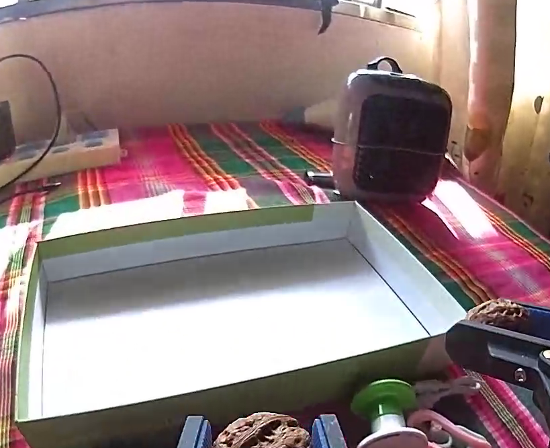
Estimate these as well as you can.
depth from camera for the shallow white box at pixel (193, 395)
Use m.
0.159 meters
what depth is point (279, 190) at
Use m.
0.419 meters
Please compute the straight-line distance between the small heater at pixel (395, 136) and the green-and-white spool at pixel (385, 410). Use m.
0.274 meters
